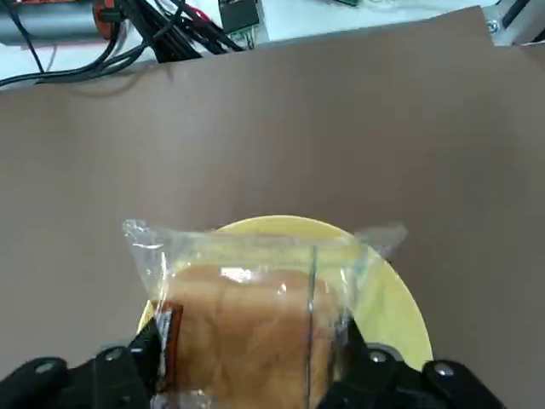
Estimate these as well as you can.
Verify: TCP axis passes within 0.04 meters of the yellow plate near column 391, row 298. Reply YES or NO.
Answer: NO
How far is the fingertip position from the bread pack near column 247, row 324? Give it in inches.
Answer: about 1.0 inches
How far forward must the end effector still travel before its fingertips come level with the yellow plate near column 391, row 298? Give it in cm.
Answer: about 5.7 centimeters
